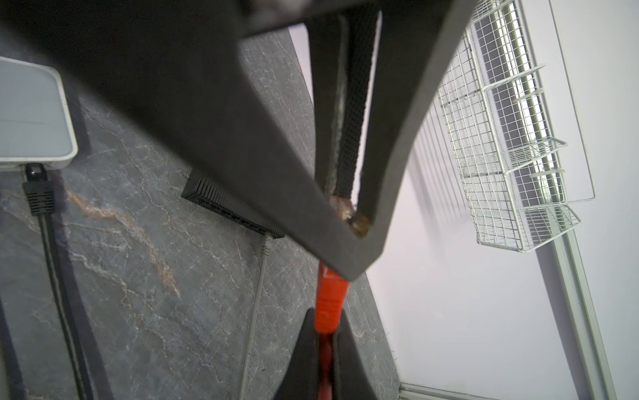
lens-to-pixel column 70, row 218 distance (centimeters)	17.7
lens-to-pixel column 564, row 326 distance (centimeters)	44.1
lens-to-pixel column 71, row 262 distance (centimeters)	17.2
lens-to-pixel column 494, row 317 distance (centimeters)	50.0
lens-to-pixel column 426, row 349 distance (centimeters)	59.2
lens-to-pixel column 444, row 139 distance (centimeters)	47.4
